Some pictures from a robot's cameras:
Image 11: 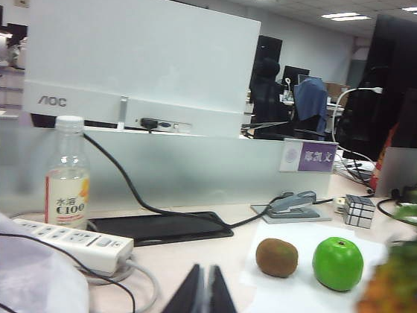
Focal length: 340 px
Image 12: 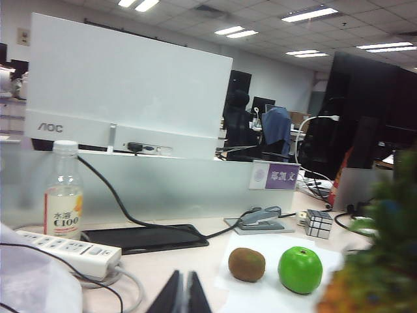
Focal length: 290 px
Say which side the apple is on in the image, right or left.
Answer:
Right.
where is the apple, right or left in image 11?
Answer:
Right.
